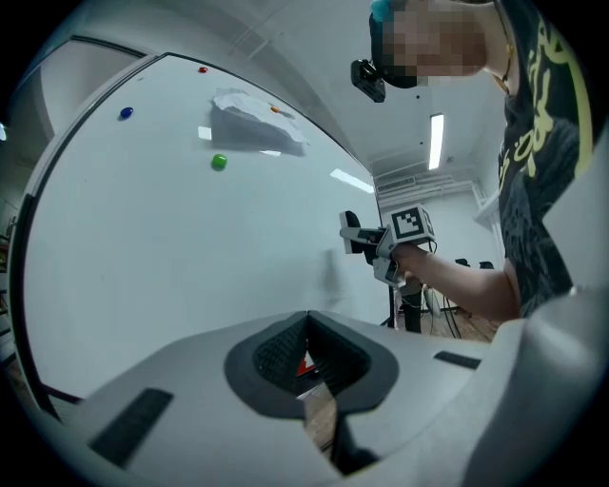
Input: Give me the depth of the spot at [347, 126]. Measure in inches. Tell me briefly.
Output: Along the camera's viewing axis, the spot at [347, 126] is 86.4 inches out.
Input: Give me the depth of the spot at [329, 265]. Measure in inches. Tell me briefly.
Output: Along the camera's viewing axis, the spot at [329, 265] is 15.4 inches out.
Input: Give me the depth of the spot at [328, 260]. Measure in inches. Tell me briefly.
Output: Along the camera's viewing axis, the spot at [328, 260] is 15.4 inches out.
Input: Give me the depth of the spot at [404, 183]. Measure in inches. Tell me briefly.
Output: Along the camera's viewing axis, the spot at [404, 183] is 128.5 inches out.
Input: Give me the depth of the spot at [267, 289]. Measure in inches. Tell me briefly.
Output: Along the camera's viewing axis, the spot at [267, 289] is 10.3 inches out.
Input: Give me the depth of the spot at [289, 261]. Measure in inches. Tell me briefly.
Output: Along the camera's viewing axis, the spot at [289, 261] is 12.2 inches out.
